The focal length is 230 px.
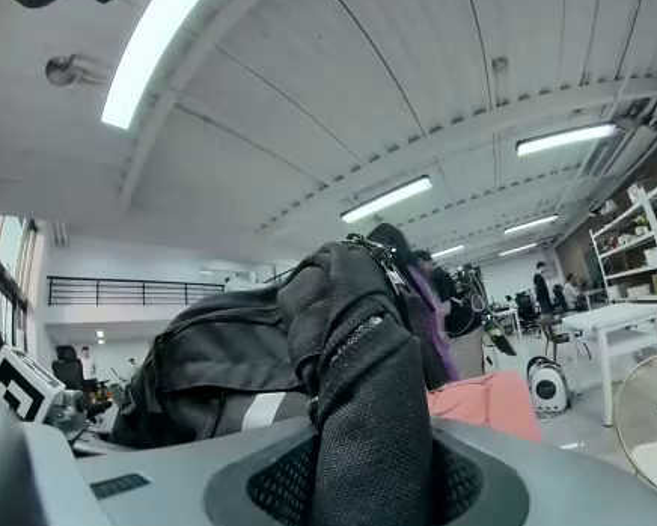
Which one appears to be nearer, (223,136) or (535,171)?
(223,136)

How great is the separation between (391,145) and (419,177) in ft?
1.542

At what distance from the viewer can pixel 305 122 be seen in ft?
6.562

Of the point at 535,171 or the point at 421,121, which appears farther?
the point at 535,171

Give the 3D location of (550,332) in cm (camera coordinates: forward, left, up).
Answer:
(213.9, -306.2, -85.4)

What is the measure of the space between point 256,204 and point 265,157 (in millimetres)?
858

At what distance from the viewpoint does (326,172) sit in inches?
106.53

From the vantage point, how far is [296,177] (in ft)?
8.875

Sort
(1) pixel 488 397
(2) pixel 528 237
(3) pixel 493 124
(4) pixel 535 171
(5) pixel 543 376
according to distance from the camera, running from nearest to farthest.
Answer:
(1) pixel 488 397 < (5) pixel 543 376 < (3) pixel 493 124 < (4) pixel 535 171 < (2) pixel 528 237

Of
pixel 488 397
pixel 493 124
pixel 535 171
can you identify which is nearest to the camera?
pixel 488 397

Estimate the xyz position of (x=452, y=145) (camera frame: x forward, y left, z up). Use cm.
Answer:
(206.8, -122.5, 127.4)

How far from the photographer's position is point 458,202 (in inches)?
145.41

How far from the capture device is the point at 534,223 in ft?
12.677

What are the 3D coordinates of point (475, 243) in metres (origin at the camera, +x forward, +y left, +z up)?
(5.032, -3.652, 0.612)

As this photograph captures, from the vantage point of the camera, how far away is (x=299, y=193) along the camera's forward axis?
3.024 m

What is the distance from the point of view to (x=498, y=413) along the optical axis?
484 mm

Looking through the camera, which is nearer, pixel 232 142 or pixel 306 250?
pixel 232 142

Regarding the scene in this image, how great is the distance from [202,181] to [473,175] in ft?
11.657

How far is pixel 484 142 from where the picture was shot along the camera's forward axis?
226.8 centimetres

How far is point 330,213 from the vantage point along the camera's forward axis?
364.3cm

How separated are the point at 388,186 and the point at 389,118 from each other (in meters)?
1.160

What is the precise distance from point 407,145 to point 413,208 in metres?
1.655

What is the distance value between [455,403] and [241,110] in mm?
2410
